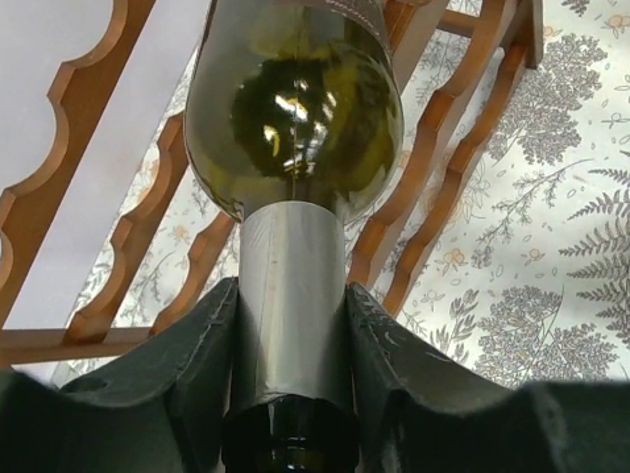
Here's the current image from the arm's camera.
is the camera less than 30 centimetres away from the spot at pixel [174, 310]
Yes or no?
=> No.
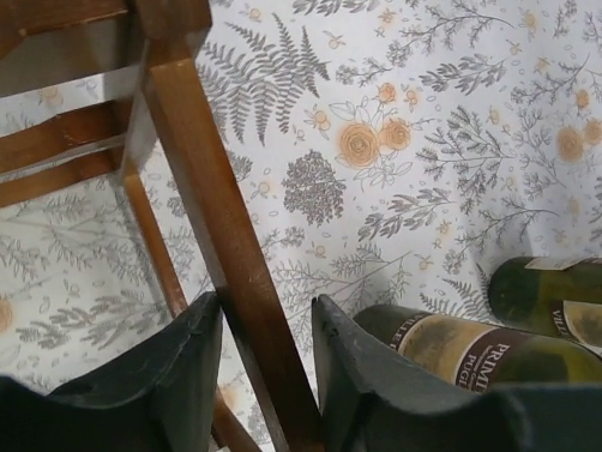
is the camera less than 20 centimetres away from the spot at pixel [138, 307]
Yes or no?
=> No.
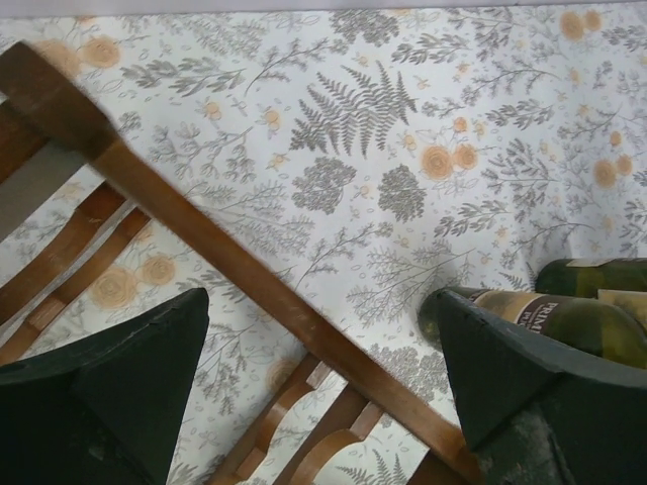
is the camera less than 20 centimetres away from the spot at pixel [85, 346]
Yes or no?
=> Yes.
